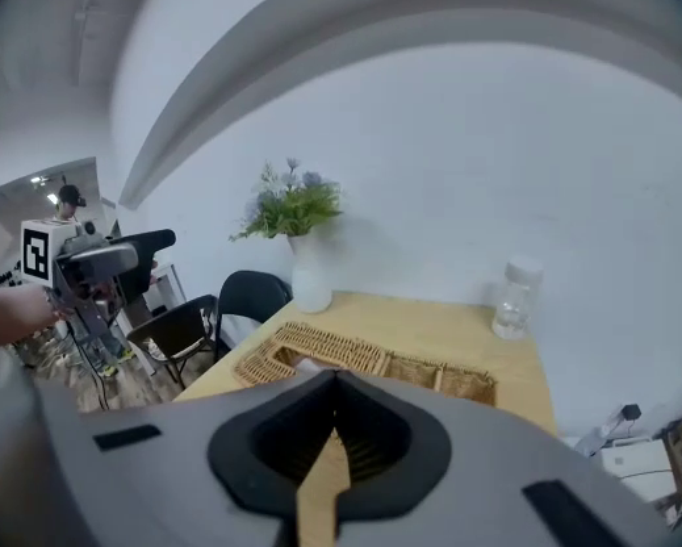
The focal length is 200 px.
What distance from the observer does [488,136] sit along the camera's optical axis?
0.288m

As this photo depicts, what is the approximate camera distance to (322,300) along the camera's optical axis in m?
0.494

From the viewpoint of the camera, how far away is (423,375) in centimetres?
22.3

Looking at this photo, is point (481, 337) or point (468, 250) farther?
point (468, 250)

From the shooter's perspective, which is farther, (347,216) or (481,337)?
(347,216)

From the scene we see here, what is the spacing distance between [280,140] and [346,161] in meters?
0.222

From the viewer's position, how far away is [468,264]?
1.318ft

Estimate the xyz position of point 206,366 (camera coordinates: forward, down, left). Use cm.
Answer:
(131.1, 73.4, 106.7)

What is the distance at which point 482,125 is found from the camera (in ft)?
0.932

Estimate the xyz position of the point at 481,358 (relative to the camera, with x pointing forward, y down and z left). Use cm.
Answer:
(29.1, 14.9, -24.9)

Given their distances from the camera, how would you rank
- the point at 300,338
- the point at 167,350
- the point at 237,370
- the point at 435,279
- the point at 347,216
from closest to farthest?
the point at 237,370
the point at 300,338
the point at 435,279
the point at 347,216
the point at 167,350

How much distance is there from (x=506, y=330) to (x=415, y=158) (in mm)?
390

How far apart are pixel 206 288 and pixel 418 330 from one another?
1.233 meters

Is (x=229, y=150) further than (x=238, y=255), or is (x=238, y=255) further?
(x=238, y=255)

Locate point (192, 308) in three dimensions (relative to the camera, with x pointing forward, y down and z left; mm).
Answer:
(881, 178, 772)

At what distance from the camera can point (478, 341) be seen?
0.326 metres

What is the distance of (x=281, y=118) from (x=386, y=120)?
0.301 m

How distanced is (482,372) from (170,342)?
1244mm

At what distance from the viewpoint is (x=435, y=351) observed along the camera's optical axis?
33.0 centimetres

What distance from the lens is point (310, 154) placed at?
47.4cm

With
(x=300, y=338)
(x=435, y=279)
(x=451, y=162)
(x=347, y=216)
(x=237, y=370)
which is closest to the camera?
(x=237, y=370)

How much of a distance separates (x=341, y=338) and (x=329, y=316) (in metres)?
0.202

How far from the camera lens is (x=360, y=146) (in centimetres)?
41.2
